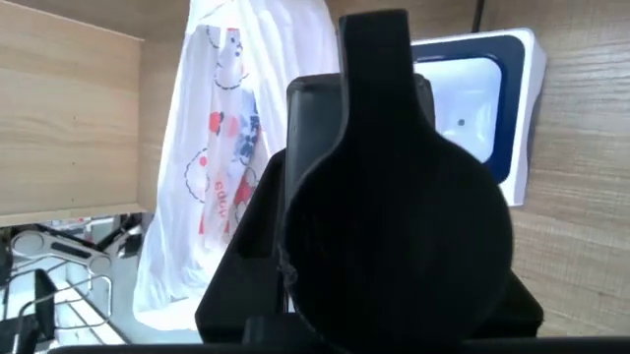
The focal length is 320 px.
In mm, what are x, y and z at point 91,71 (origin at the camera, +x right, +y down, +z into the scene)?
(-380, -179, 544)

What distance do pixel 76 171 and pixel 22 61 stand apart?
18.5 centimetres

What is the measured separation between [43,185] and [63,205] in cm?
4.5

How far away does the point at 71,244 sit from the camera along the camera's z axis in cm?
145.9

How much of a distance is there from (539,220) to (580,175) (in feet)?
0.125

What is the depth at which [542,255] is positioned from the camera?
0.722 feet

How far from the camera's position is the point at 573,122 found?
21.3 centimetres

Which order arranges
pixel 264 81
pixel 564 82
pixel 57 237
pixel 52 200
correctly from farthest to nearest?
1. pixel 57 237
2. pixel 52 200
3. pixel 264 81
4. pixel 564 82

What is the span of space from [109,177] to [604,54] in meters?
0.702

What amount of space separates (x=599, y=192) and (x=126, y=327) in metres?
2.690

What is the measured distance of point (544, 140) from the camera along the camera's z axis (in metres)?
0.221

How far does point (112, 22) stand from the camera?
1.776 feet

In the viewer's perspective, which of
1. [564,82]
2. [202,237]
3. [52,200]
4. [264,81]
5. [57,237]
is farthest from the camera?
[57,237]

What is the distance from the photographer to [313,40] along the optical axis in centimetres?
32.4

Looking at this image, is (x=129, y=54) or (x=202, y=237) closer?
(x=202, y=237)

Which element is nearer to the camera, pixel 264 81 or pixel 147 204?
pixel 264 81

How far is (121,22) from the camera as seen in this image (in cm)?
55.1

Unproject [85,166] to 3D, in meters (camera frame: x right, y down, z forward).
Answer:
(-0.409, -0.017, 0.571)

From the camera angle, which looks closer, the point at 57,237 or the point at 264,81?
the point at 264,81

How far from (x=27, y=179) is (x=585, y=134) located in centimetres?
71.0

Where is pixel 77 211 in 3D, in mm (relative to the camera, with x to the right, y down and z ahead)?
(-427, 65, 576)

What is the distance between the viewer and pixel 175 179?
1.258 feet

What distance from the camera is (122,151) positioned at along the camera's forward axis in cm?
61.1
